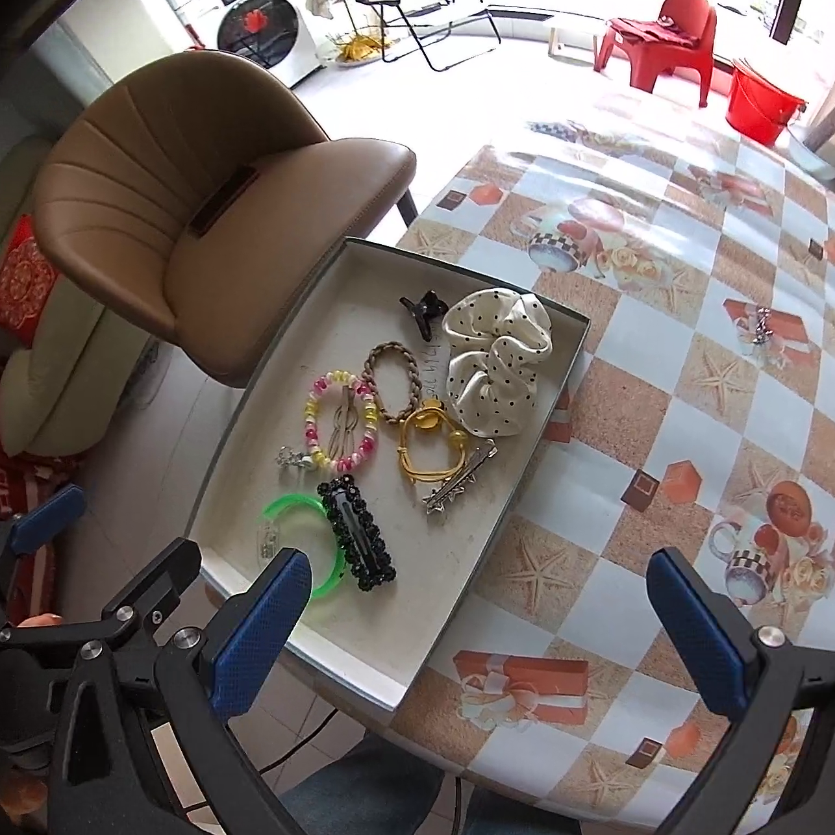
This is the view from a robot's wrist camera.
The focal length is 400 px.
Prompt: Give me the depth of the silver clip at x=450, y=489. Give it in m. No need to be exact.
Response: ~0.26 m

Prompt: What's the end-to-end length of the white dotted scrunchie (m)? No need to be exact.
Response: ~0.10 m

